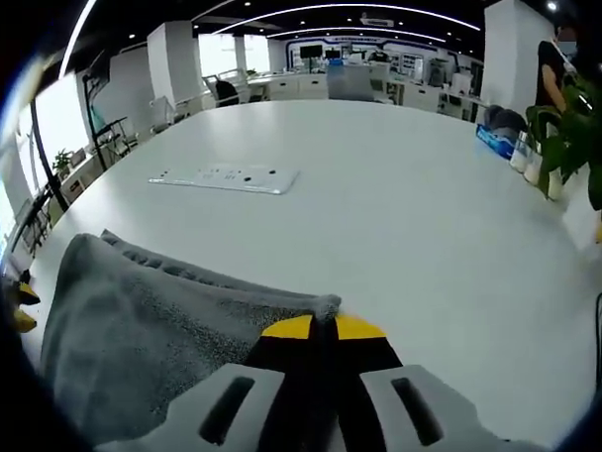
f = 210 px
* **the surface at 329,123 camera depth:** 16.4 inches
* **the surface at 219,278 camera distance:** 5.5 inches
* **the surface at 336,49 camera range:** 157.3 inches
